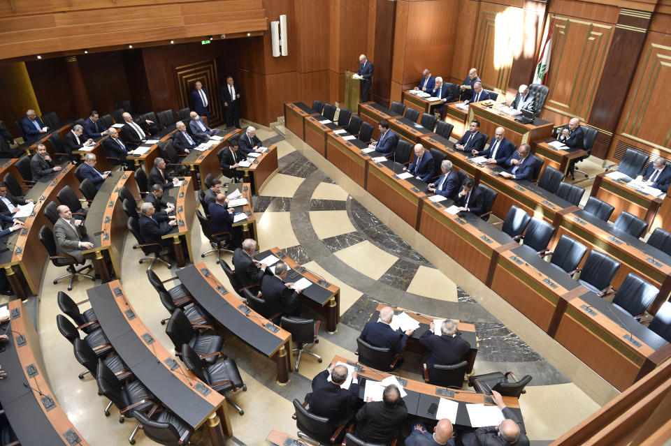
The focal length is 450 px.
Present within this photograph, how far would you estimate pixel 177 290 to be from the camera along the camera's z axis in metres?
6.87

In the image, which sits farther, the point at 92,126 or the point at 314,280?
the point at 92,126

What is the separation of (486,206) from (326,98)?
328 inches

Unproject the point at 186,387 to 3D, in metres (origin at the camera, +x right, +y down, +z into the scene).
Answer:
(-1.66, 1.84, 5.00)

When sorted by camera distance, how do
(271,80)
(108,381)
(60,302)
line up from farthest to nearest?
(271,80) → (60,302) → (108,381)

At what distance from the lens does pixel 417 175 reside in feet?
30.8

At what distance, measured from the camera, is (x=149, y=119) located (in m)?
12.1

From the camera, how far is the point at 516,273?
6699 millimetres

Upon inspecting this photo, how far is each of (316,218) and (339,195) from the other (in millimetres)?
1135

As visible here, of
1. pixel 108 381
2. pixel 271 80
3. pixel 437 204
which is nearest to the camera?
pixel 108 381

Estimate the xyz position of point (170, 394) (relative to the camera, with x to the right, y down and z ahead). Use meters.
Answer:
(-1.81, 1.88, 4.93)

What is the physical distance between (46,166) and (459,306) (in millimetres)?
8721

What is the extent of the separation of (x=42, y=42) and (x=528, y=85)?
38.5ft

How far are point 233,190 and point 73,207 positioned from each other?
2993 mm

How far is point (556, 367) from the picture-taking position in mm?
6301

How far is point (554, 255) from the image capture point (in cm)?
715

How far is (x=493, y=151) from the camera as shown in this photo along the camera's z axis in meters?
9.60

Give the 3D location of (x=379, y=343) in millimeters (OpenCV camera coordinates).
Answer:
(545, 1500, 5598)

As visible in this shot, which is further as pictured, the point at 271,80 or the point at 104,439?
the point at 271,80

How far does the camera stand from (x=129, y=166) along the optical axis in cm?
1060

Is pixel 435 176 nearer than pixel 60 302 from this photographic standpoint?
No

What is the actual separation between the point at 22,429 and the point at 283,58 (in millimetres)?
11573

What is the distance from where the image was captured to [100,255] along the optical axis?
24.2 ft
